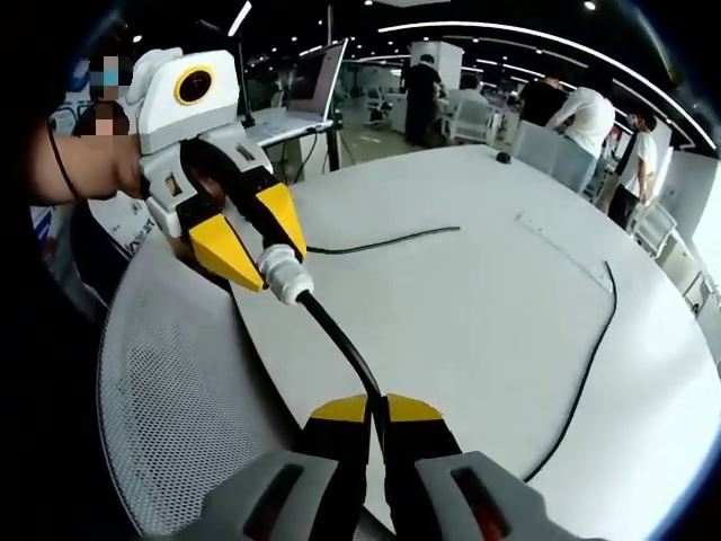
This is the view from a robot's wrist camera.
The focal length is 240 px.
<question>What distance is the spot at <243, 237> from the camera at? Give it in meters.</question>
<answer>Approximately 0.421 meters.</answer>
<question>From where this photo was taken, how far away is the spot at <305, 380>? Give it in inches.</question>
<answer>Maybe 9.6 inches.</answer>
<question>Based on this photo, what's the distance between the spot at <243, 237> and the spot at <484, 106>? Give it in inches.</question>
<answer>approx 113.0 inches</answer>
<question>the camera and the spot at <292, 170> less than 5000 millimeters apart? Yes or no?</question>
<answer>Yes</answer>
